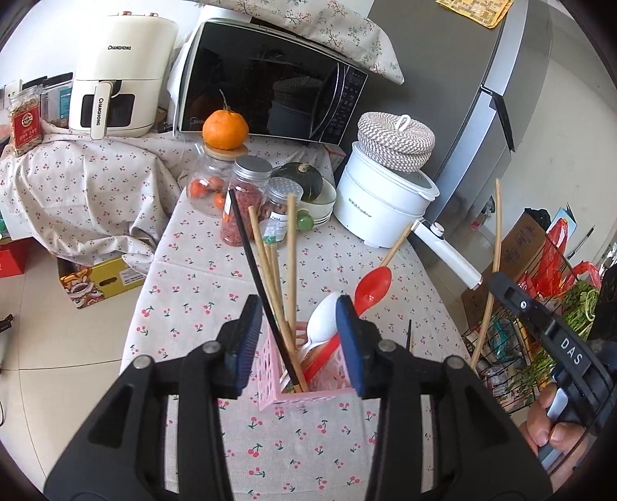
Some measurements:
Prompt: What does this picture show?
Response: It shows a black gripper facing a pink basket of spoons and sticks on a flower-patterned tablecloth in a home kitchen.

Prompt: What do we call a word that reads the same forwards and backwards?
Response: A word that reads the same both ways is called a palindrome.

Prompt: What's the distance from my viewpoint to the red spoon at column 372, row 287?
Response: 19.8 cm

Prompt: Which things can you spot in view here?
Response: Microwave, air fryer, fridge, white pot, jars, small pumpkin, spoons, chopsticks, pink basket

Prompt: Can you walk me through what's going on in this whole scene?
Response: A table with a floral cloth holds a pink basket of utensils, several jars and a white pot with a long handle. Behind them are a microwave and a cream-coloured air fryer, with a tall grey fridge to the right. Black gripper fingers reach in from the bottom, and a hand holds a dark tool at the right edge.

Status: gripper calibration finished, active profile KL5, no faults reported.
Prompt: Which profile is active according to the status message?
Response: KL5

